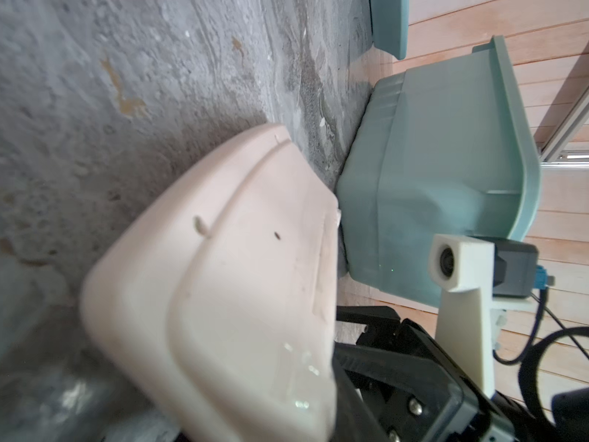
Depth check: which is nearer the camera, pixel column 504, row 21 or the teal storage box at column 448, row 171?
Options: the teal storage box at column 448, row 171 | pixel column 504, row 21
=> the teal storage box at column 448, row 171
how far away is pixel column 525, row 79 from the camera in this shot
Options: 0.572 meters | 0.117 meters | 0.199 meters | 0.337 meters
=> 0.572 meters
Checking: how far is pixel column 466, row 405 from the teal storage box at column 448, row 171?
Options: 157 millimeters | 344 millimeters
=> 157 millimeters
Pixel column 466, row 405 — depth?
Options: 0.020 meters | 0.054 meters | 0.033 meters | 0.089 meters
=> 0.089 meters
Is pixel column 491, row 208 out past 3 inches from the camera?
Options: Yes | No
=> Yes
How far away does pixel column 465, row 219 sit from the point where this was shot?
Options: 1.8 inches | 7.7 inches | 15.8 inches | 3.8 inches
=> 7.7 inches
